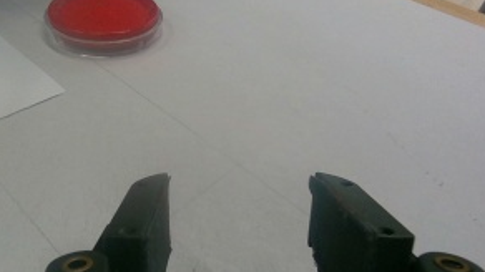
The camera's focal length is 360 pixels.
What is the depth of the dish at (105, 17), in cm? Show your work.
Physical span ≈ 7.6 cm
Opposite edges: (45, 19), (161, 19)
Apparent span = 161 - 45 = 116 px
Distance = focal length * physical span / apparent span = 360 * 7.6 / 116 = 23.6 cm
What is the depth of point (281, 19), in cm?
29.6
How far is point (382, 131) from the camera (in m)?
0.21
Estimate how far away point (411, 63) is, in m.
0.27
